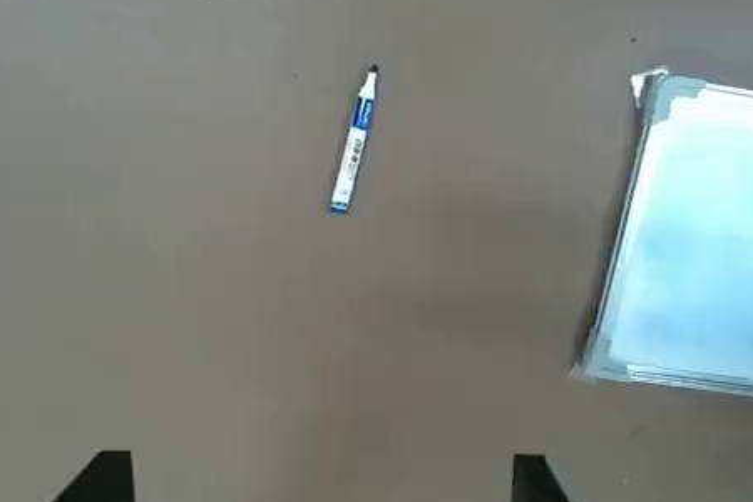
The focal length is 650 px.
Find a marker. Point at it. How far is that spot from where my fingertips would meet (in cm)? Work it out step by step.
Where the fingertips would meet: pixel (326, 464), depth ≈ 15.6 cm
Marker: pixel (367, 94), depth ≈ 58.4 cm
Ahead = object depth - fingertip depth = 58.4 - 15.6 = 42.8 cm
Right of the fingertips ≈ 1.4 cm
Down from the fingertips ≈ -19.4 cm
Distance = √(ahead² + right² + down²) = √(42.8² + 1.4² + (-19.4)²) = 47.0 cm
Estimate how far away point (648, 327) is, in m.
0.640
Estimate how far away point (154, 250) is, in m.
0.614
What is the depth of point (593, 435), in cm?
67.4
